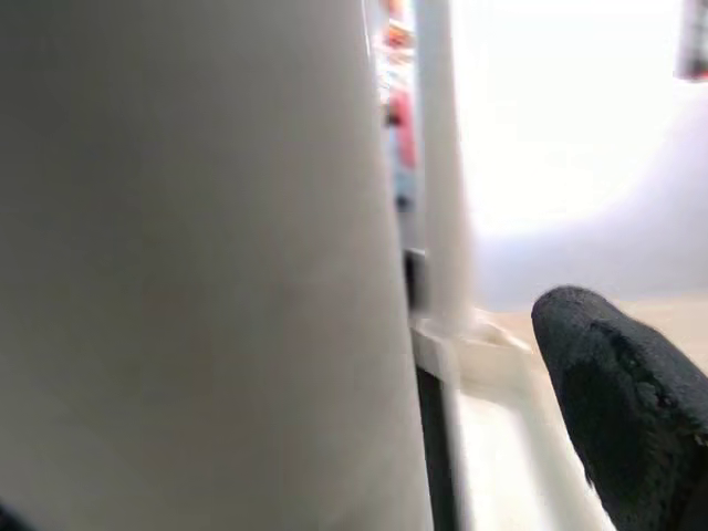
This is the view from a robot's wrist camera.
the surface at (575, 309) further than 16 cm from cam nope
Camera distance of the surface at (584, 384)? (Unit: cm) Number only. 8
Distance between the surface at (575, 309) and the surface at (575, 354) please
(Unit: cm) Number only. 1
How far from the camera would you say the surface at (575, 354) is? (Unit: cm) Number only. 8
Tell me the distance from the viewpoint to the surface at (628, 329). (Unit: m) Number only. 0.07
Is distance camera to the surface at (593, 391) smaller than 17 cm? yep
